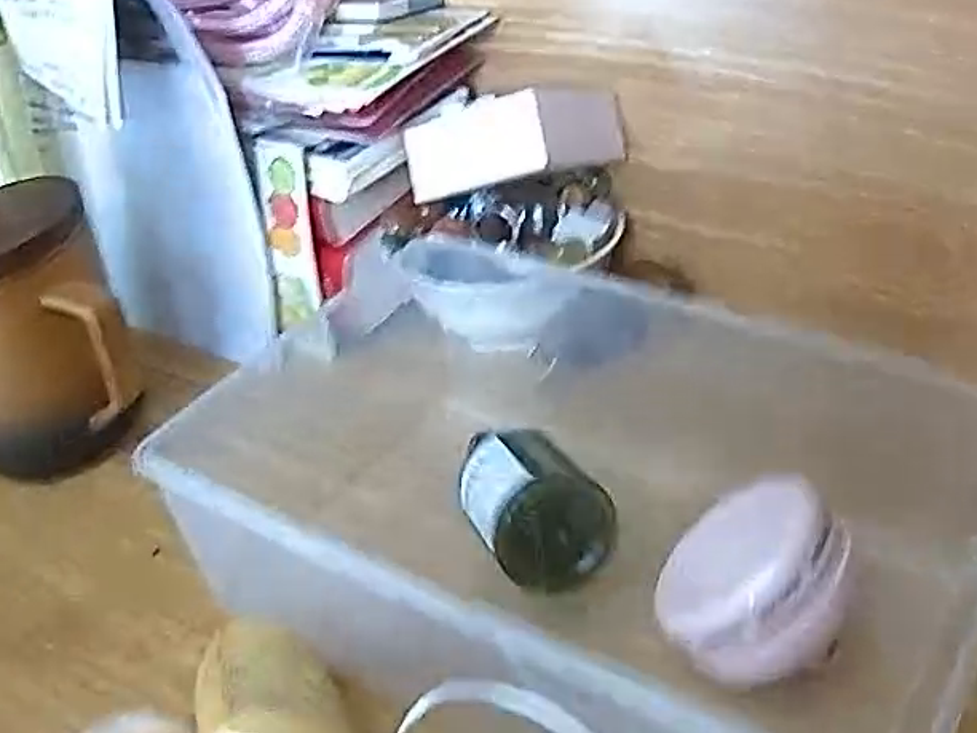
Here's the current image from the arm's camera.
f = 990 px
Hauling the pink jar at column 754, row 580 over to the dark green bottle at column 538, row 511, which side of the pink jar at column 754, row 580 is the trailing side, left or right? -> right
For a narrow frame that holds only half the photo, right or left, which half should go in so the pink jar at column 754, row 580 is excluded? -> left
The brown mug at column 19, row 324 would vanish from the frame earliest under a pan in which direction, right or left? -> right
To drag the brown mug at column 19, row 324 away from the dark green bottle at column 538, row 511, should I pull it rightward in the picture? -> no
